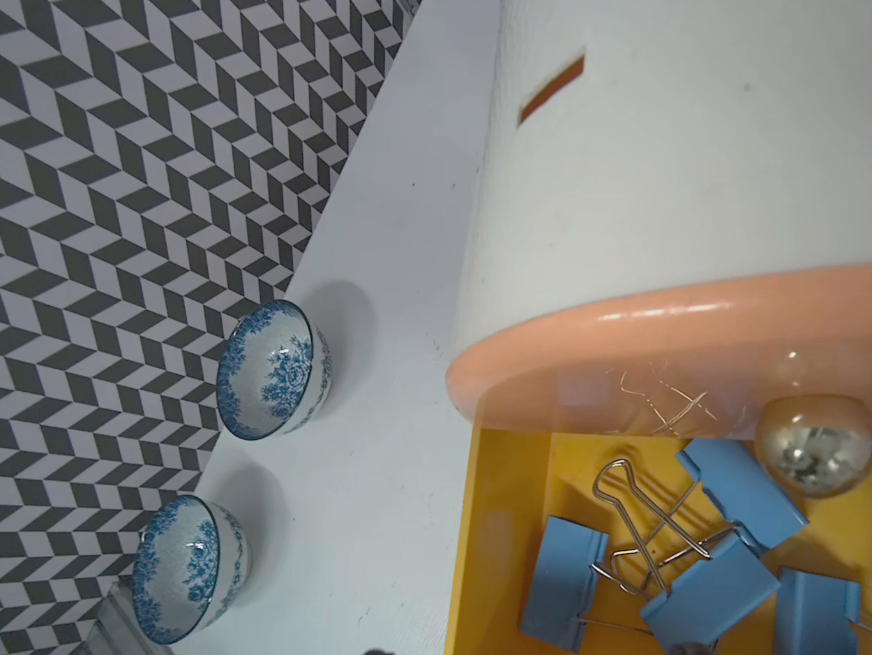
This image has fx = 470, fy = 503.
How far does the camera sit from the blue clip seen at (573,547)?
Approximately 22.2 cm

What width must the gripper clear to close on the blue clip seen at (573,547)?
Approximately 2.9 cm

